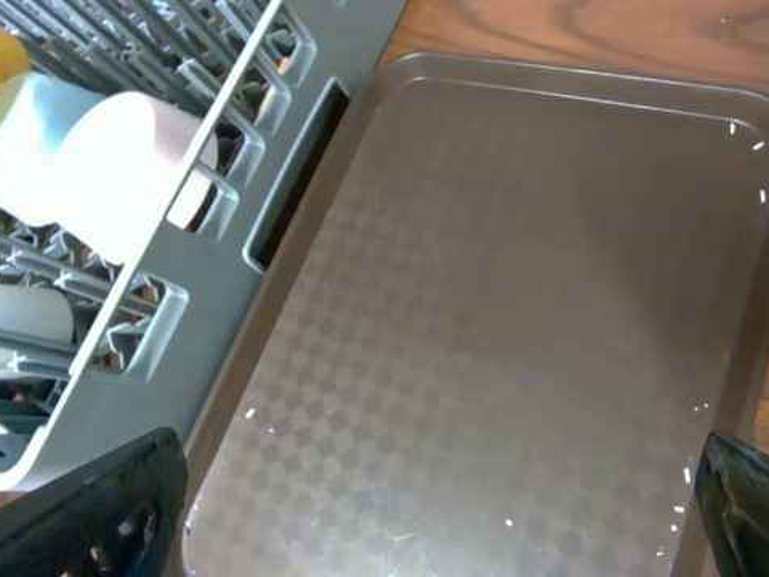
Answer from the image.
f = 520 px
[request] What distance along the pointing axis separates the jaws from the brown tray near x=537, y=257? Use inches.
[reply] 9
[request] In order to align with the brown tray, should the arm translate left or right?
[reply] right
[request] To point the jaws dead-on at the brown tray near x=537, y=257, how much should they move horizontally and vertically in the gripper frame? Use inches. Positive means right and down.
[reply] (2, 2)
